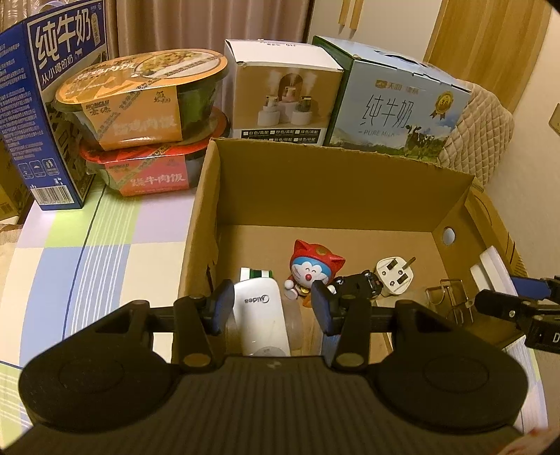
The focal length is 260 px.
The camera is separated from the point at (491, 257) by 15 centimetres.
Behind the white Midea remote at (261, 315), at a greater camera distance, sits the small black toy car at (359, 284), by 7 centimetres.
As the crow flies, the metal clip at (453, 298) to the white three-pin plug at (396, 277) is 11 centimetres.
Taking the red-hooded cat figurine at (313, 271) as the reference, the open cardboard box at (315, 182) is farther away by 4 centimetres.
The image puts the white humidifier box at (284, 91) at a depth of 28 centimetres.
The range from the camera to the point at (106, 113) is 21 centimetres.
